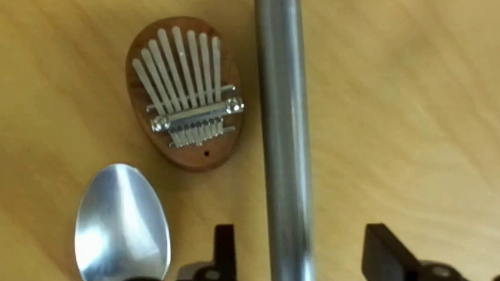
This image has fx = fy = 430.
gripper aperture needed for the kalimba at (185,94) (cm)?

The kalimba at (185,94): about 5.0cm.

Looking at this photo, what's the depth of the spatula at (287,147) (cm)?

Its depth is about 18.0cm.

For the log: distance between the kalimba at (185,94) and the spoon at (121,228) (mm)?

Around 67mm.

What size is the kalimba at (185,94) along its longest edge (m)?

Looks like 0.071m.

